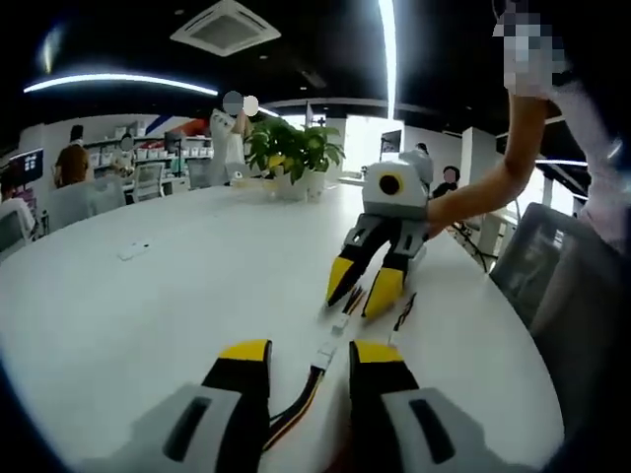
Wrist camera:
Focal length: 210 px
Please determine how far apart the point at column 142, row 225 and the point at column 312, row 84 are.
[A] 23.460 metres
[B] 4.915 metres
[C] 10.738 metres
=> B
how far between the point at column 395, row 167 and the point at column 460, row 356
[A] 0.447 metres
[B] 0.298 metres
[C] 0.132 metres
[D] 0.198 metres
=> D
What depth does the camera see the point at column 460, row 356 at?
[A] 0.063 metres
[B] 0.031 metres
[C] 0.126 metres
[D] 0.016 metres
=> C
